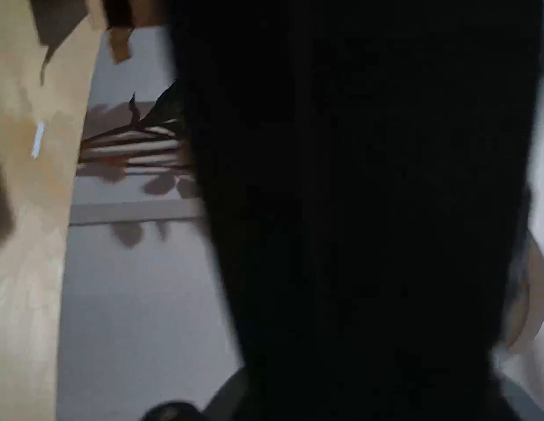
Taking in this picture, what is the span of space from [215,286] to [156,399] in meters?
0.489

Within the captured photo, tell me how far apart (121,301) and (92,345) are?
0.670 feet

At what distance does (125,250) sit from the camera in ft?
6.381

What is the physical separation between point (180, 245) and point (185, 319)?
1.063 feet

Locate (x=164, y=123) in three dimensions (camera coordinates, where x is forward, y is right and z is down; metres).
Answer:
(1.693, -0.407, -0.325)

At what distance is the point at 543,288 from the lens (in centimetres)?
165.3

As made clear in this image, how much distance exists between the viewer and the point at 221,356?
5.730 ft

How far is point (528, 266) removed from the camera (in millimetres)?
1789

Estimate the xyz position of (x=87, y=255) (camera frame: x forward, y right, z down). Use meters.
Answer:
(1.937, -0.787, 0.188)

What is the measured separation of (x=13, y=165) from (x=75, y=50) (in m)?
0.242

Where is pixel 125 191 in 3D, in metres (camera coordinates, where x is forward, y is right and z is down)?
(1.864, -0.602, -0.077)

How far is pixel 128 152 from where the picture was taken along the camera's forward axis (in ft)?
6.014

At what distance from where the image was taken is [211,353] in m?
1.754

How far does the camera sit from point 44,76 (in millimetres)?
549

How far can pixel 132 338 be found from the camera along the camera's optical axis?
1.783 meters

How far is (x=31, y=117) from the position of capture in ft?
1.708

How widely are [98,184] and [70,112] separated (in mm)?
1325
